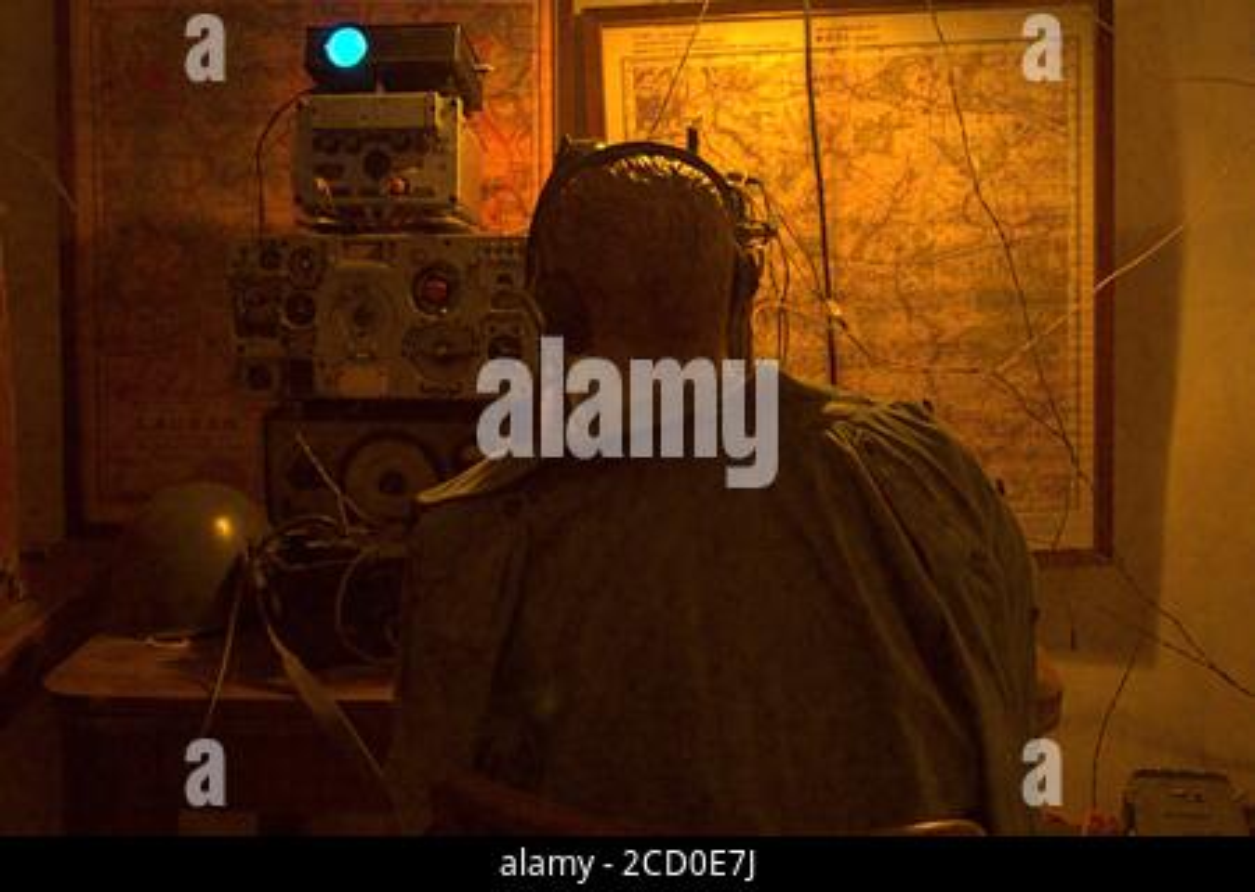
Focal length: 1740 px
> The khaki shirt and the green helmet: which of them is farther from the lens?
Measured from the camera, the farther of the khaki shirt and the green helmet is the green helmet.
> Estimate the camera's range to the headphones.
The distance from the camera to the headphones comes out to 1.42 meters.
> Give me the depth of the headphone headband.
The headphone headband is at a depth of 1.40 meters.
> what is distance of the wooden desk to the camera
From where the picture was taken, the wooden desk is about 1.72 meters away.
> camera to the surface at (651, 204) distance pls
The estimated depth of the surface at (651, 204) from the camera is 1.38 meters.
